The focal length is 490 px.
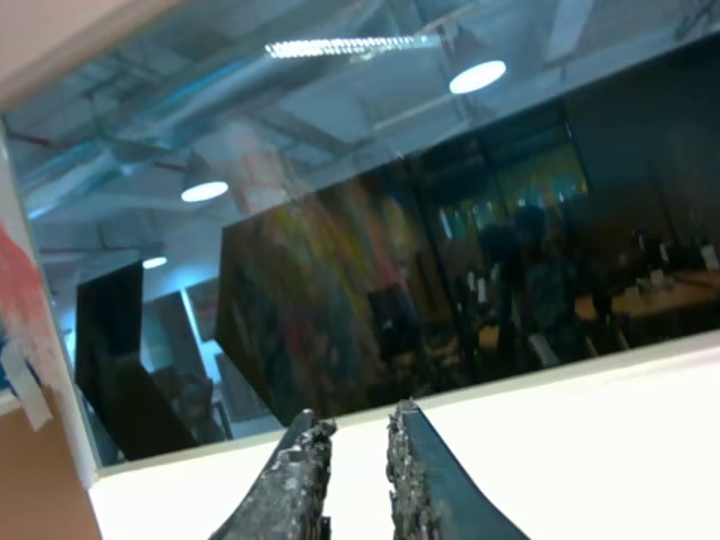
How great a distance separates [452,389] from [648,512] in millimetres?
348

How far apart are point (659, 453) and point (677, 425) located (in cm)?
5.2

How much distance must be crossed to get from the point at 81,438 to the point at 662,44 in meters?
1.389

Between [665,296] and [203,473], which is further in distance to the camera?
[203,473]

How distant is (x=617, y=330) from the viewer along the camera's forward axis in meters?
0.826

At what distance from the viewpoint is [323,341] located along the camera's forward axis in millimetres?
995

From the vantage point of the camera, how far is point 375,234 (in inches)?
37.75

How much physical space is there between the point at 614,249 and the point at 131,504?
3.636 feet

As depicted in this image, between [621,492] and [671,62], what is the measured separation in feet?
2.239

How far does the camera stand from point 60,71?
1080 mm

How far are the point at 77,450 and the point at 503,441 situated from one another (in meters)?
0.932

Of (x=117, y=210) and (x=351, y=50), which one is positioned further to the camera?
(x=117, y=210)

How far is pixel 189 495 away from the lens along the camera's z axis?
1009 millimetres

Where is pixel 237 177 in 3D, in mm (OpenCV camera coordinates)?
(-261, -196, 1025)

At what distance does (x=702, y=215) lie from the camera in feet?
2.580

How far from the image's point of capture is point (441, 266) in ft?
3.031

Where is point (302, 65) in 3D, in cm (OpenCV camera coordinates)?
(-11.4, -40.3, 94.9)

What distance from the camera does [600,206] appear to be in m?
0.833

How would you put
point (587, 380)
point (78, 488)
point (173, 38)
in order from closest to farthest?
point (587, 380) < point (173, 38) < point (78, 488)

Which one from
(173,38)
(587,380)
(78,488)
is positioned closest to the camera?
(587,380)

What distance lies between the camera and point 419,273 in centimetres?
93.7

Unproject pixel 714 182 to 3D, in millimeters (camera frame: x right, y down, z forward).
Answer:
(558, -138, 780)

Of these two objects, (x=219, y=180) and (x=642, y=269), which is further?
(x=219, y=180)
